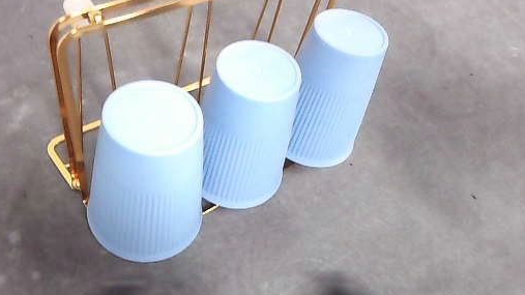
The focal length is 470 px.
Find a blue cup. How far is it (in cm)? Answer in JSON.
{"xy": [340, 57], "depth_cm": 32.8}
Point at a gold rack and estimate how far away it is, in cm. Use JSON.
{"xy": [100, 18], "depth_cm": 26.0}
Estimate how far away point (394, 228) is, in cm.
44.1
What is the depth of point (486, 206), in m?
0.477
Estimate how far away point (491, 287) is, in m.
0.426
